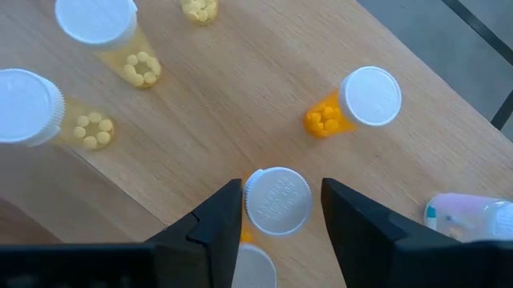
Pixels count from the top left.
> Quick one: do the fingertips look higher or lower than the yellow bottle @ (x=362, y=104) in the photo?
Lower.
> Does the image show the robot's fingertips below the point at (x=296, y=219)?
No.
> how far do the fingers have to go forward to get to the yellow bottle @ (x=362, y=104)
12 millimetres.
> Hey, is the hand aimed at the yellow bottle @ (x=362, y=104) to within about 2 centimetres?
No.
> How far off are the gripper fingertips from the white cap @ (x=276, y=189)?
13 millimetres.
